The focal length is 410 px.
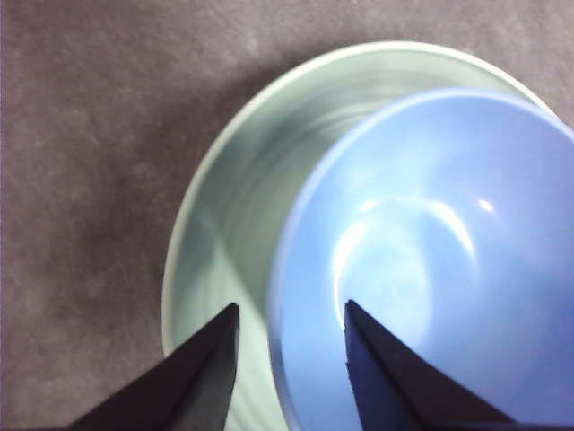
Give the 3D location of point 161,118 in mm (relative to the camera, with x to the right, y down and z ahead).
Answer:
(-52, -38, 160)

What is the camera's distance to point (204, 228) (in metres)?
0.14

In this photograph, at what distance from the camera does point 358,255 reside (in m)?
0.17

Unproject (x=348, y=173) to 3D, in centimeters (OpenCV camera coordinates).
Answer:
(2.0, -1.6, 15.0)

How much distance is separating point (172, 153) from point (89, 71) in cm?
4.2

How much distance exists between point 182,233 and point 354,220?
0.07m

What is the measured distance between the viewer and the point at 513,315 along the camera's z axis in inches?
6.62

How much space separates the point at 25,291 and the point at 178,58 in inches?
4.07

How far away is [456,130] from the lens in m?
0.15

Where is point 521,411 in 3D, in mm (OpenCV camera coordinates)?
(85, 73, 153)

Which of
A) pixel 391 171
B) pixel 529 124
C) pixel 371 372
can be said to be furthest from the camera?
pixel 391 171

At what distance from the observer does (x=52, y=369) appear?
142mm

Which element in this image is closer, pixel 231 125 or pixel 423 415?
pixel 423 415

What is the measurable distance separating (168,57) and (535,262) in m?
0.17

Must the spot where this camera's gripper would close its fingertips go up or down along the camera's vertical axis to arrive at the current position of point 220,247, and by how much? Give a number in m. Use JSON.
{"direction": "up", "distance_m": 0.018}

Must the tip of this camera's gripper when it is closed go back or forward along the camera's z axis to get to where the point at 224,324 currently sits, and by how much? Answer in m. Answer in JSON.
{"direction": "back", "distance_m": 0.018}

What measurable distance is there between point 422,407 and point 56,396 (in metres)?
0.13

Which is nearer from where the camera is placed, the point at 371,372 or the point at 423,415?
the point at 423,415

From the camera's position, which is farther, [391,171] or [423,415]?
[391,171]

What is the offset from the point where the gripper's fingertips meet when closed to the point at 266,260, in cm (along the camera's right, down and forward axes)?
(-1.2, -1.2, 4.0)

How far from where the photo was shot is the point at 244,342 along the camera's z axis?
0.506ft

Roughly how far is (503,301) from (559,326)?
0.02m

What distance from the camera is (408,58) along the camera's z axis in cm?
17.1

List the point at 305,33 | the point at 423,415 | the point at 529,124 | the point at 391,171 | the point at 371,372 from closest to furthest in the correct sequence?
1. the point at 423,415
2. the point at 371,372
3. the point at 529,124
4. the point at 391,171
5. the point at 305,33

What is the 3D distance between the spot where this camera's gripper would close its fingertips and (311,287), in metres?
0.03

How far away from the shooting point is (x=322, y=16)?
185 millimetres

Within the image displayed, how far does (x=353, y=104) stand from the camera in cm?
17.5
